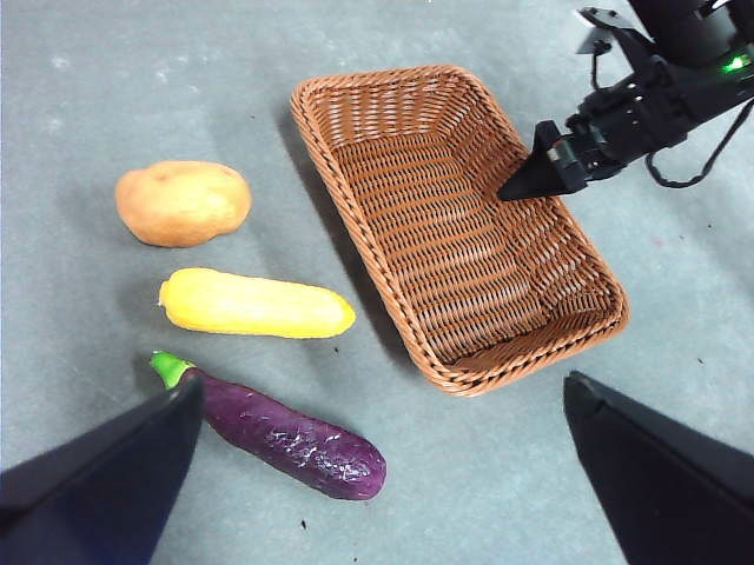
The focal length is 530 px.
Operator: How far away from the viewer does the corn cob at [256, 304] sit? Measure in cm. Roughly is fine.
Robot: 37 cm
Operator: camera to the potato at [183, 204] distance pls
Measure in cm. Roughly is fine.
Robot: 38 cm
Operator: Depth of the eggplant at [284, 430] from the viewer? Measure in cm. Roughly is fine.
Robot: 33 cm
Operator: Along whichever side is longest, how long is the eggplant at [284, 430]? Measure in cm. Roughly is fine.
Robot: 15 cm
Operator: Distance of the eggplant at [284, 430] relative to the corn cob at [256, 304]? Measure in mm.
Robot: 89 mm
